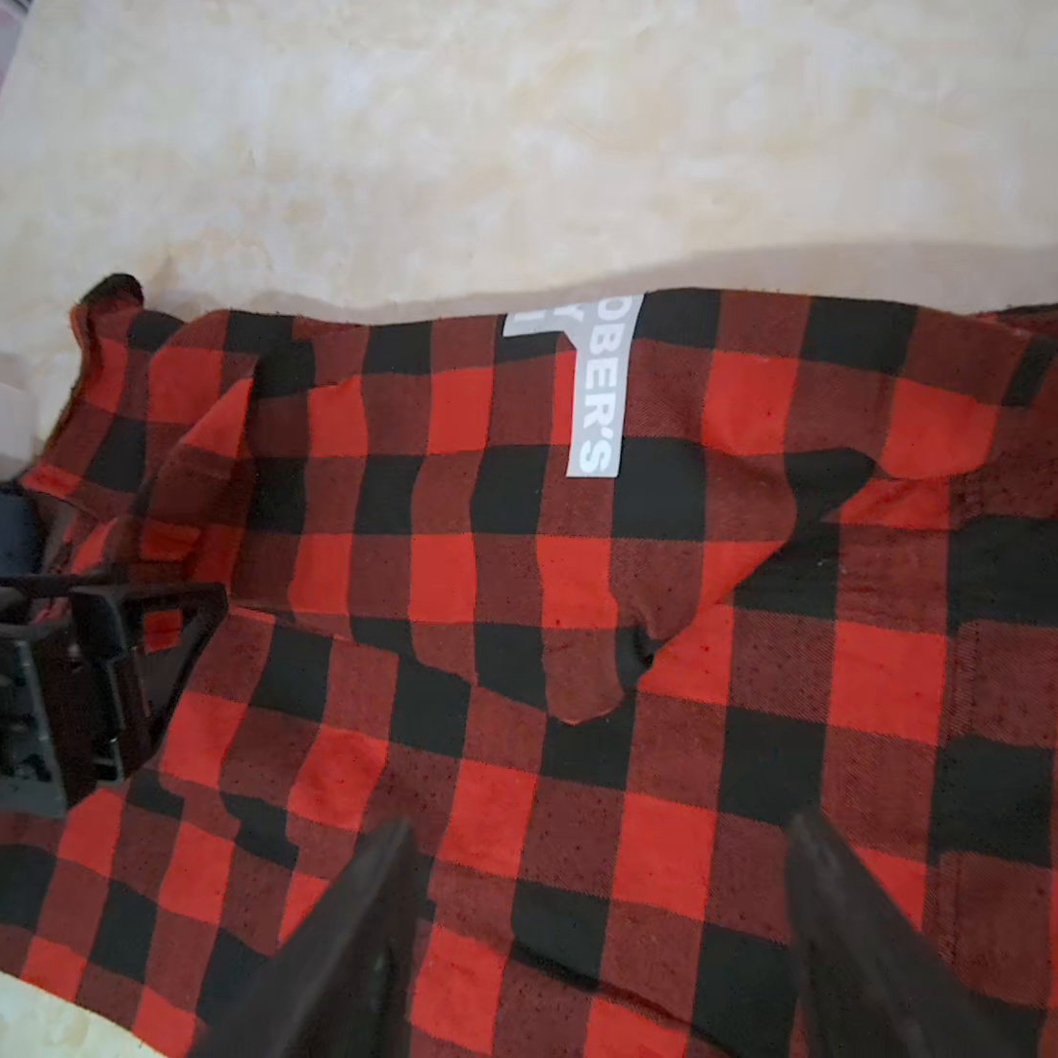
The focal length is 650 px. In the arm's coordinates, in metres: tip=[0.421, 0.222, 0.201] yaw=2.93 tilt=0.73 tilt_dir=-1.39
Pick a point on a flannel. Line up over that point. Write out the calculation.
Flannel: pixel (1025, 586)
Where the gripper would land: (729, 702)
Offset right in the image: about 0.109 m
Offset up in the image: about 0.043 m
Image right, in the arm's axes = (cos(yaw), sin(yaw)) = (cos(2.93), sin(2.93)) = (-0.978, 0.210)
Image up, in the arm's axes = (-sin(yaw), cos(yaw)) = (-0.210, -0.978)
Move = offset right * image right + offset up * image up = 0.109 * (-0.978, 0.210) + 0.043 * (-0.210, -0.978) = (-0.116, -0.019) m
Target = tip + move = (0.421, 0.222) + (-0.116, -0.019) = (0.305, 0.203) m
Distance to move = sqrt((-0.116)^2 + (-0.019)^2) = 0.118 m
Already lined up (within 0.02 m)? 0.118 >= 0.02, so no
